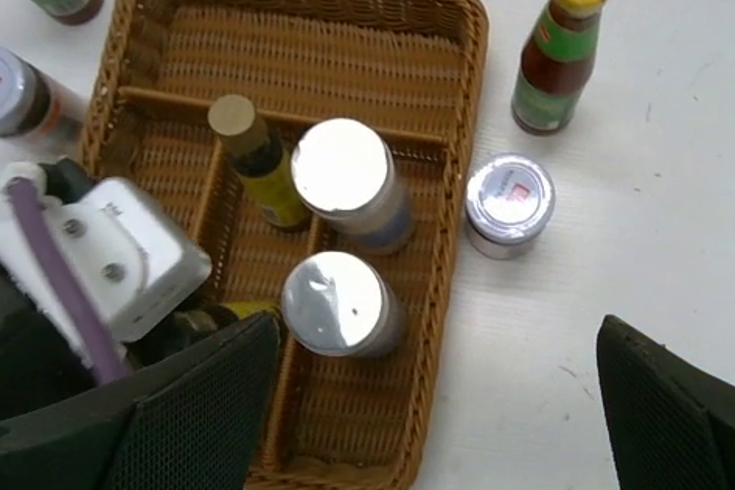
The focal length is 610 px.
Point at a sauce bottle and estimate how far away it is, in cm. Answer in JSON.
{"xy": [558, 53], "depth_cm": 39.0}
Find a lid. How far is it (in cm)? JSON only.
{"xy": [510, 193], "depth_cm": 41.5}
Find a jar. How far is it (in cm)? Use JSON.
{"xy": [344, 173], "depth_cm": 35.3}
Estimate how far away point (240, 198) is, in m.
0.51
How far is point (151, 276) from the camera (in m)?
0.20
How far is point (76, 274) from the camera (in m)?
0.19
